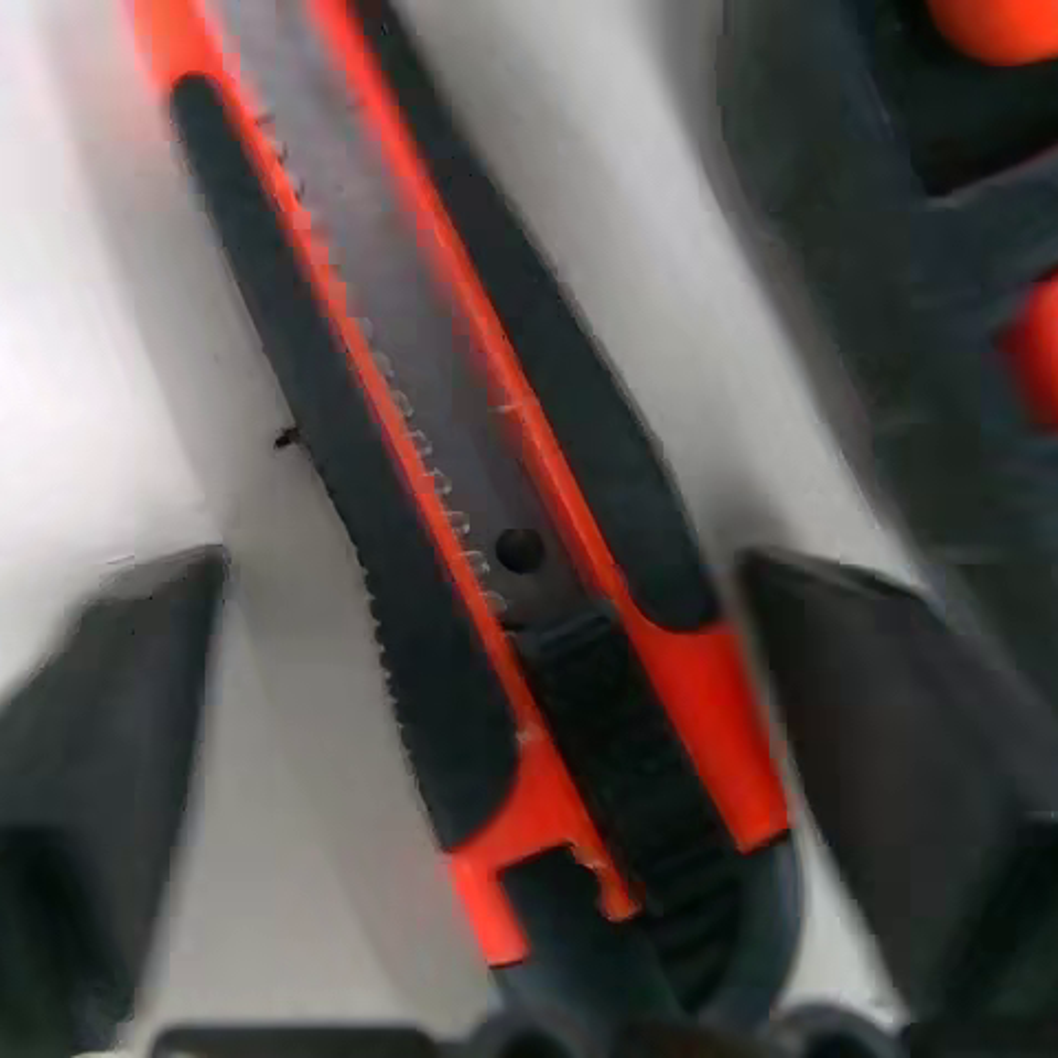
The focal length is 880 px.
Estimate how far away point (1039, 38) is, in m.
0.090
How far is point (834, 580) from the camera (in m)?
0.087
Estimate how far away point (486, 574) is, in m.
0.092
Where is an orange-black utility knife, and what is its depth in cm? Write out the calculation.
Location: (461, 486)
Edges: (354, 545), (646, 434)
Apparent span = √((646 - 354)² + (545 - 434)²) = 312 px
Real span ≈ 3.3 cm
Distance = focal length · real span / apparent span = 880 · 3.3 / 312 = 9.3 cm
